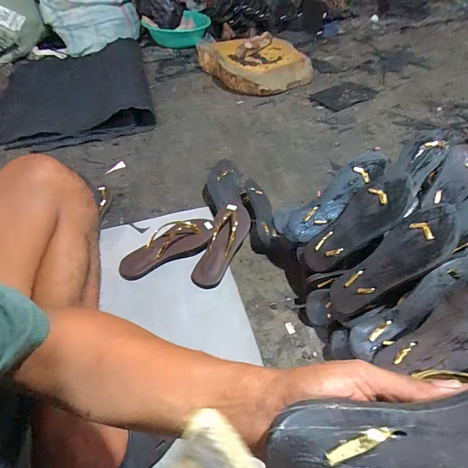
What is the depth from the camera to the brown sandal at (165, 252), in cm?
77.3
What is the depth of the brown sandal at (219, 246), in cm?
78.0
